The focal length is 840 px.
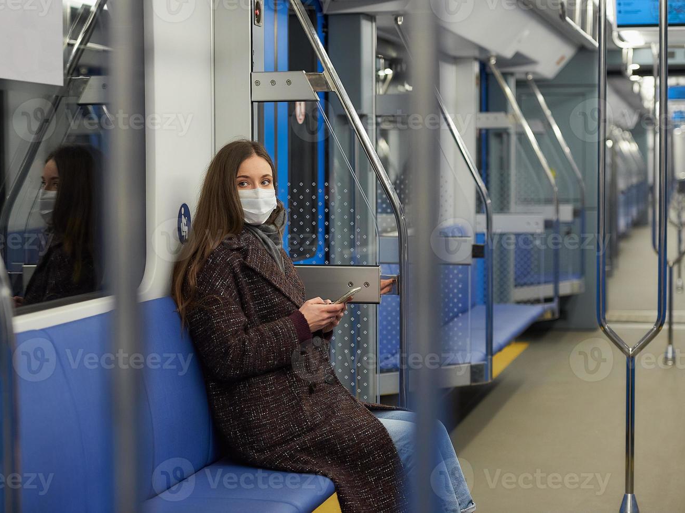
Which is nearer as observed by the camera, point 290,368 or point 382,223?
point 290,368

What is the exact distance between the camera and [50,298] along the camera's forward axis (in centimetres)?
214

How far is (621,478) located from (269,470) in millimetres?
1909

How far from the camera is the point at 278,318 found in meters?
2.51

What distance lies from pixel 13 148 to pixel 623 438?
3.34 m

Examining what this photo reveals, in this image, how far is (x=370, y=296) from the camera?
2872 millimetres

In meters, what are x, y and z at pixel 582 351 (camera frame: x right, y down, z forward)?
(1.82, 0.72, 6.35)

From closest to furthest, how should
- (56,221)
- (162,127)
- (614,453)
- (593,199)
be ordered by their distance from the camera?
(56,221) < (162,127) < (614,453) < (593,199)

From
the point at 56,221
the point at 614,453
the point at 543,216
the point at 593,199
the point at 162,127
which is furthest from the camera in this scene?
the point at 593,199

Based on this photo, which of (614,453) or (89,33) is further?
(614,453)

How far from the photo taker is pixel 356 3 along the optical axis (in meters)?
3.97

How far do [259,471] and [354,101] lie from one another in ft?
7.46

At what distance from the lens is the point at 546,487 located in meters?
3.51

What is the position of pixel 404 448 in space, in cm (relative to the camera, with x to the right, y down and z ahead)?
(19, 58, 251)

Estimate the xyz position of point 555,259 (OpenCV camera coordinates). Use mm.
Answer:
(1555, 21, 6106)

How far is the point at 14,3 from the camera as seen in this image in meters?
2.01

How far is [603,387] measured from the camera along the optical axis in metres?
5.31

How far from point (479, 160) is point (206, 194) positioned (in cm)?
445

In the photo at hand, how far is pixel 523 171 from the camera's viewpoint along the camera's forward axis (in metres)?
6.89

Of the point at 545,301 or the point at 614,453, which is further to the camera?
the point at 545,301

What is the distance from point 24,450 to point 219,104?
1.55m

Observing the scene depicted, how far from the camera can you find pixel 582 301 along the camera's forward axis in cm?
707

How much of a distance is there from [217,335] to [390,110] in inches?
90.6
